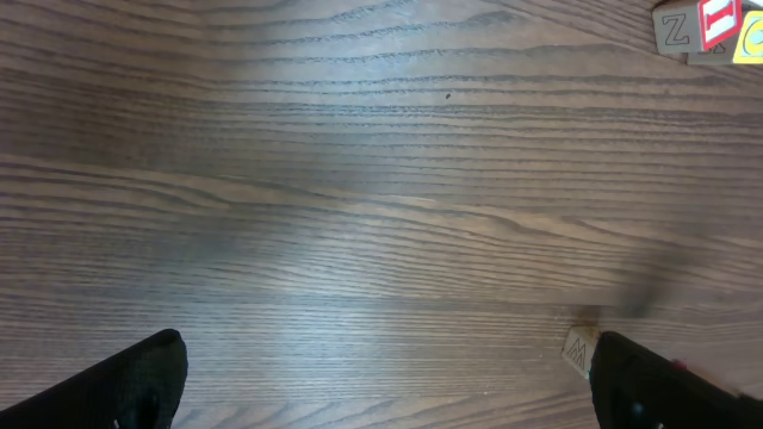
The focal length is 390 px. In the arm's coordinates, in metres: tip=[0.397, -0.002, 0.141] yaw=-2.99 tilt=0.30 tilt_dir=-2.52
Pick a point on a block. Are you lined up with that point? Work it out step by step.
Block: at (581, 340)
Where the gripper would land: (316, 194)
Gap right in the image ≈ 0.210 m
Gap up in the image ≈ -0.135 m
Image right, in the arm's axes = (cos(yaw), sin(yaw)) = (cos(-2.99), sin(-2.99)) = (-0.989, -0.151)
Image up, in the arm's axes = (-sin(yaw), cos(yaw)) = (0.151, -0.989)
Move = gap right * image right + gap up * image up = 0.210 * (-0.989, -0.151) + (-0.135) * (0.151, -0.989) = (-0.228, 0.102) m
Goal = tip + move = (0.397, -0.002) + (-0.228, 0.102) = (0.169, 0.100) m
Length of the move = sqrt((-0.228)^2 + 0.102^2) = 0.250 m
Lined up (within 0.02 m)? 0.250 >= 0.02, so no
